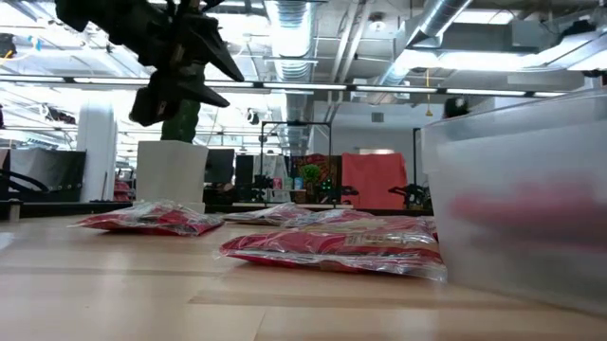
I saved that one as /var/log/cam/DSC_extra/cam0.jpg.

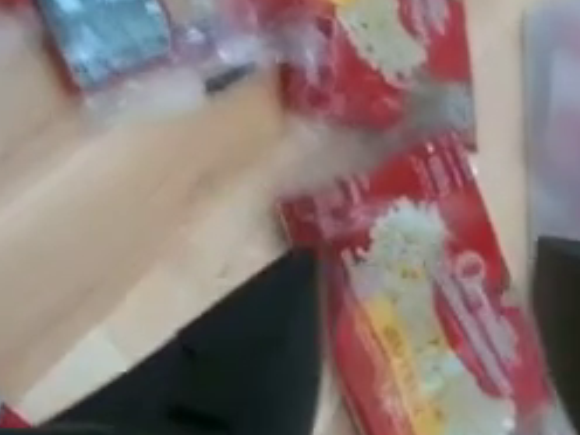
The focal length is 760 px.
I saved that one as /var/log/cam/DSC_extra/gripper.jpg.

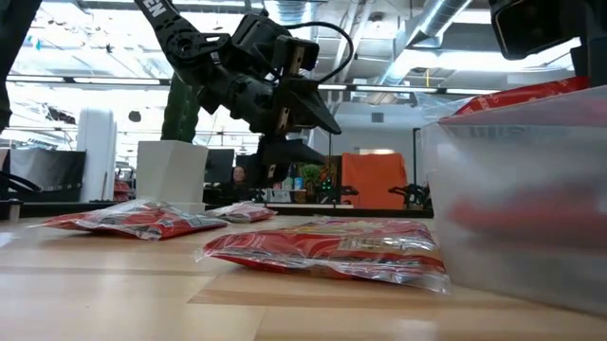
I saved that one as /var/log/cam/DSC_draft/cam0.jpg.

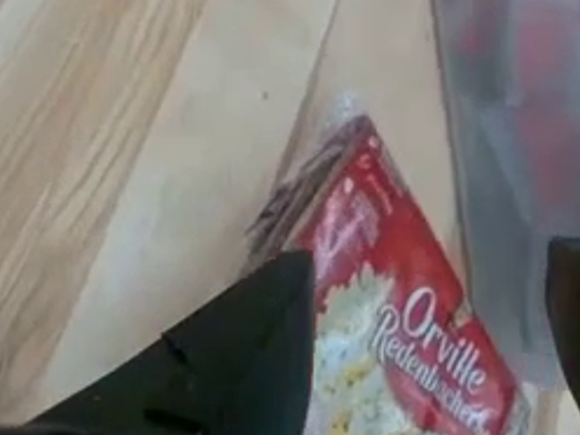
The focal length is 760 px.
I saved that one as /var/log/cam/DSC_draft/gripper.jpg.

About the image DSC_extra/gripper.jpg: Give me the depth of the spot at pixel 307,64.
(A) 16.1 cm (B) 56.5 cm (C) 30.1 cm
C
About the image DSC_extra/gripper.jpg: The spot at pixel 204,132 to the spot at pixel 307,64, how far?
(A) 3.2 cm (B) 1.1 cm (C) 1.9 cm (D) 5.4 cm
D
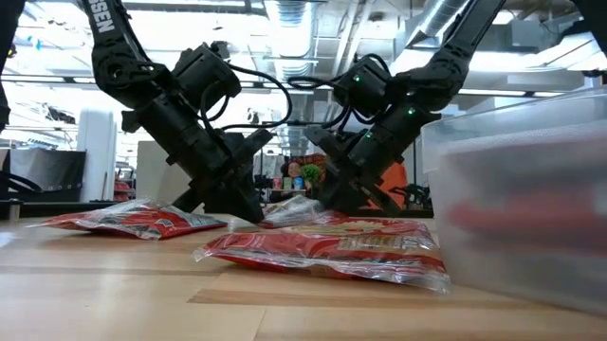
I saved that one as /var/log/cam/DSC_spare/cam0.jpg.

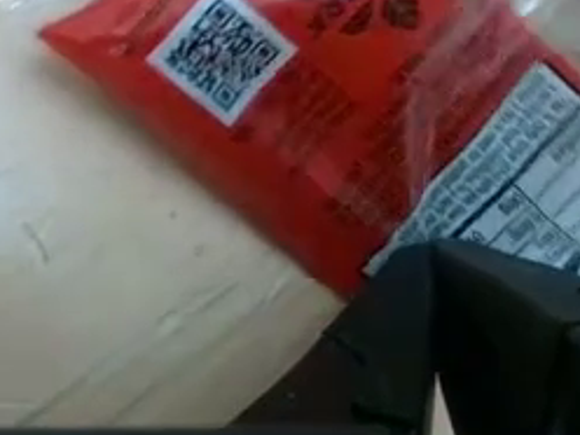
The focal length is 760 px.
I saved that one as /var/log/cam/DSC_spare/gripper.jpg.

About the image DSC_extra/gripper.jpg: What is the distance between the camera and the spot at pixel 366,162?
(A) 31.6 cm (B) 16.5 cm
A
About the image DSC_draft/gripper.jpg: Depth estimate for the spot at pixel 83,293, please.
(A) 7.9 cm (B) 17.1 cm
B
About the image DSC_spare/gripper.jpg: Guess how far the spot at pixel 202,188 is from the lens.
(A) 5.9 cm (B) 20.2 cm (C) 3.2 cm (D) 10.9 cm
D
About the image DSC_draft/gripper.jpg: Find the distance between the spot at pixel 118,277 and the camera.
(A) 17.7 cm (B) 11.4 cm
A
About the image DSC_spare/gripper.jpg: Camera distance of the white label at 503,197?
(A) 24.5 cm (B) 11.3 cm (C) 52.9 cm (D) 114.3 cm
B
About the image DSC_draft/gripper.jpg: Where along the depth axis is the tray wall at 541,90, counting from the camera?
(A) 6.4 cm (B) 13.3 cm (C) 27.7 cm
C
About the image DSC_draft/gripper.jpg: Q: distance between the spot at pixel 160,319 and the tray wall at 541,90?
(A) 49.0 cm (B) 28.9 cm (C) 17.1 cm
C
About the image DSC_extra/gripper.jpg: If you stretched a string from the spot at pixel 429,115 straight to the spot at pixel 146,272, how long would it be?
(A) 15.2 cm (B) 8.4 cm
A
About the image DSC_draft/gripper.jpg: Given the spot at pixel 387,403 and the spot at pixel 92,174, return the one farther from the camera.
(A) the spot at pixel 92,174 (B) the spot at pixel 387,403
B
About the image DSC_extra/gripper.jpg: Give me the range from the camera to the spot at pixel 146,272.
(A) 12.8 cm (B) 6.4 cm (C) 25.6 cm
C
